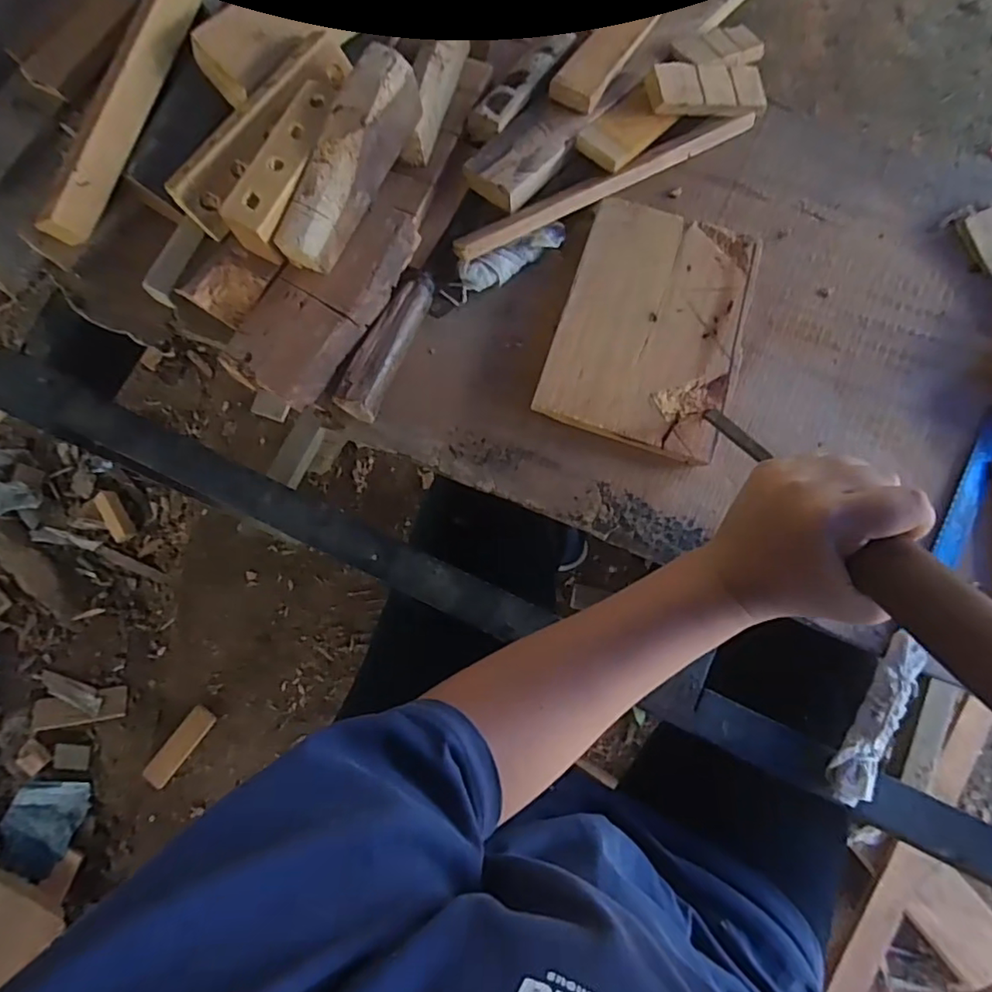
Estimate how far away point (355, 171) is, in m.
0.401
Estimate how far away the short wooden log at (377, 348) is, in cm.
44.2
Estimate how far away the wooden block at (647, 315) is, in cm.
44.8
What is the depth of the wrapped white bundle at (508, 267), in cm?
46.0
